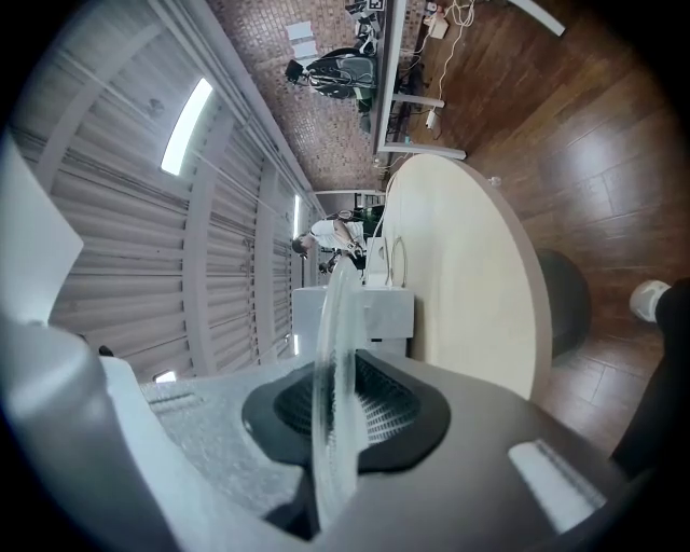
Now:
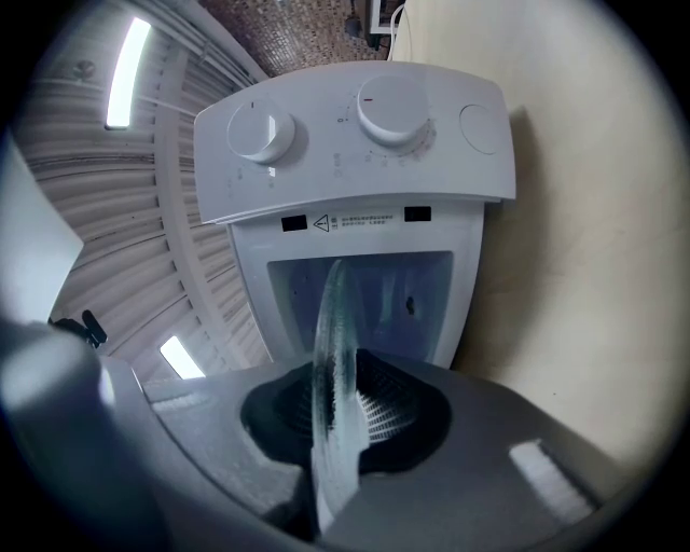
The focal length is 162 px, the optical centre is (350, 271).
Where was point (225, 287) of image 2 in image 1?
[223, 337]
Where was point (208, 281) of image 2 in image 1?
[210, 328]
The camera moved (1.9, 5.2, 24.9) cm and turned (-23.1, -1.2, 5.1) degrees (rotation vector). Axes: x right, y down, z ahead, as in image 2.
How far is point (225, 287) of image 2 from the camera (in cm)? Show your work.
In image 1: (223, 337)
Lens distortion: too large to triangulate
Depth by eye ≈ 202.1 cm
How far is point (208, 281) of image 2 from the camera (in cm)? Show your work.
In image 1: (210, 328)
Lens distortion: too large to triangulate
Depth by eye ≈ 149.1 cm
